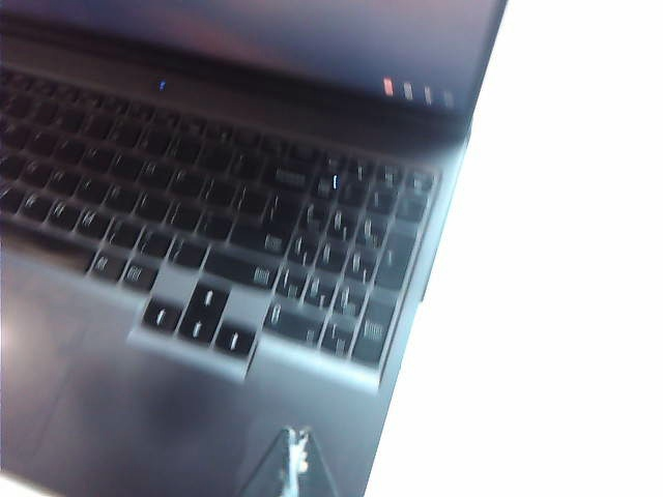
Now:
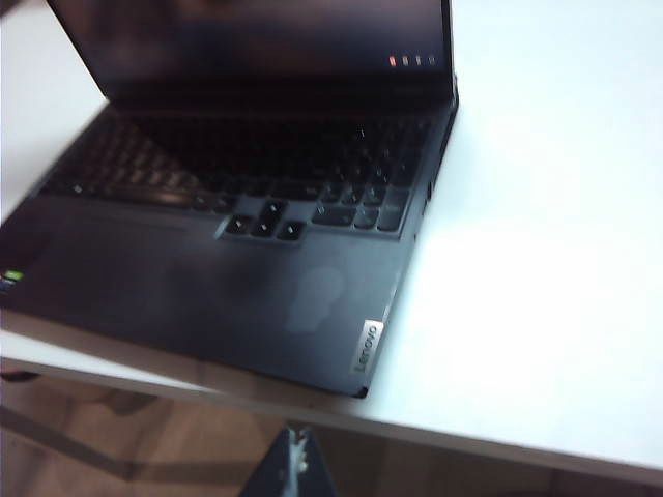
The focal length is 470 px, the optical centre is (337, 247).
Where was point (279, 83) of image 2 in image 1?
[210, 60]
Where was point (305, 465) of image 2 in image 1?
on the gripper
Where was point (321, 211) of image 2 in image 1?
[276, 315]
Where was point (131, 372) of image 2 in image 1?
out of view
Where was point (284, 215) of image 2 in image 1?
[225, 312]
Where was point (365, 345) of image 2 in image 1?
out of view
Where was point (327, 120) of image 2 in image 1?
[284, 140]
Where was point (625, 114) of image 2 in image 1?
out of view
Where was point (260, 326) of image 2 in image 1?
[199, 496]
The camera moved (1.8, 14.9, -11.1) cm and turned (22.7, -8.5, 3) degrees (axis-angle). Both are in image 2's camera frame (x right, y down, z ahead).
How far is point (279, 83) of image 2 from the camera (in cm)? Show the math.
Match in image 1: (210, 60)
Lens distortion: small
Without the rotation = (210, 60) rotated by (-22.7, 8.5, -3) degrees = (285, 262)
Parallax in y = 262 - 83 = 179 px
Pixels from centre = 262 - 247 = 15 px
Depth = (focal length × move down - pixels from centre × move ahead) / parallax = (470 × 14.9 - 15 × (-11.1)) / 179 = (7003 - (-166.5)) / 179 = 7169.5 / 179 = 40.1 cm
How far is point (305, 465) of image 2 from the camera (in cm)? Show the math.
Match in image 1: it moves with the camera, so can't triangulate
Estimated depth ≈ 8.5 cm
